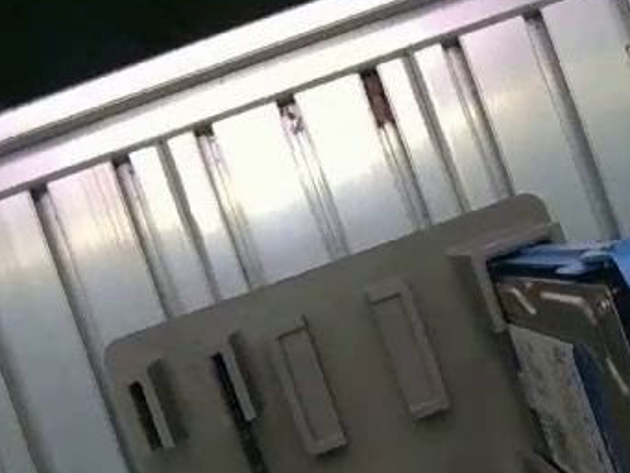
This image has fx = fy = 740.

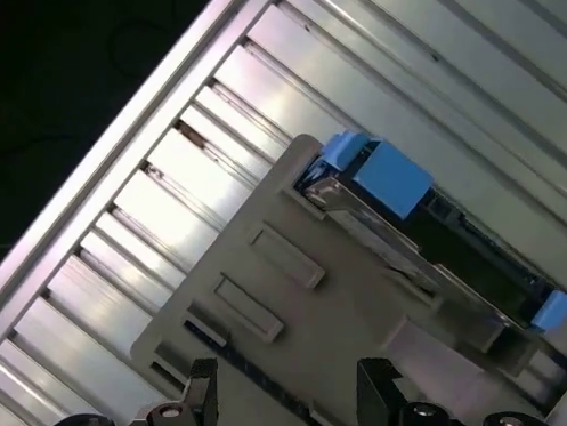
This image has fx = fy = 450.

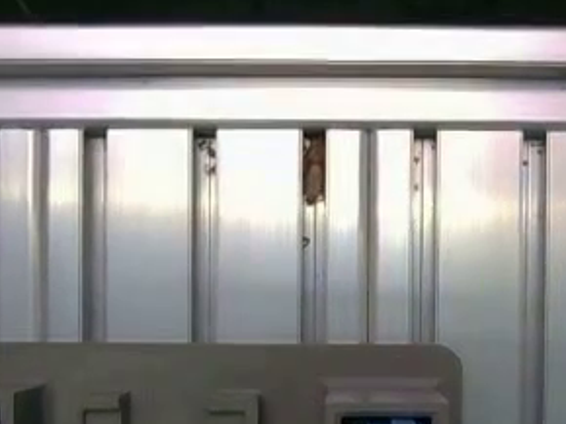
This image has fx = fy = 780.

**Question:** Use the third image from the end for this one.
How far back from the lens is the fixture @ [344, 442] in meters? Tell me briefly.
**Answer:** Depth: 0.313m.

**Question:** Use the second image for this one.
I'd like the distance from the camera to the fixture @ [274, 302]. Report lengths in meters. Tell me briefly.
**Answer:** The depth is 0.327m.

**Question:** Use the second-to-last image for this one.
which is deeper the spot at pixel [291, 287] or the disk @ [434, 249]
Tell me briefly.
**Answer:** The spot at pixel [291, 287] is further.

